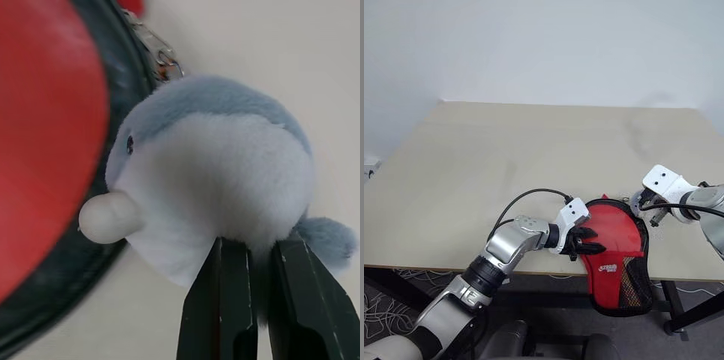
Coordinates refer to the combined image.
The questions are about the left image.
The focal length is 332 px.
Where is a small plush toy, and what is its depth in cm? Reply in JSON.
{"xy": [214, 193], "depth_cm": 8.6}
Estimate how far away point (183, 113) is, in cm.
9.3
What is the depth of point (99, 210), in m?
0.092
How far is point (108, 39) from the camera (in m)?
0.158
